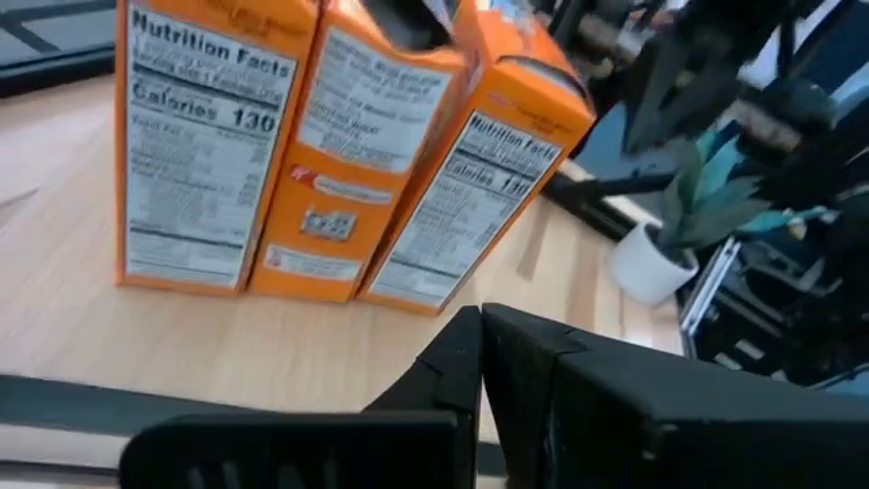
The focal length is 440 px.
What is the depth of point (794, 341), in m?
0.70
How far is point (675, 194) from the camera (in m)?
0.56
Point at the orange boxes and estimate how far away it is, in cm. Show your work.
Pixel: (327, 151)
Edges: (290, 141), (410, 175)
Size in pixels = √((410 − 290)² + (175 − 141)²) = 125 px
Physical size ≈ 3.8 cm
Depth = focal length × physical size ÷ size in pixels = 440 × 3.8 ÷ 125 = 13.4 cm
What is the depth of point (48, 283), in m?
0.15
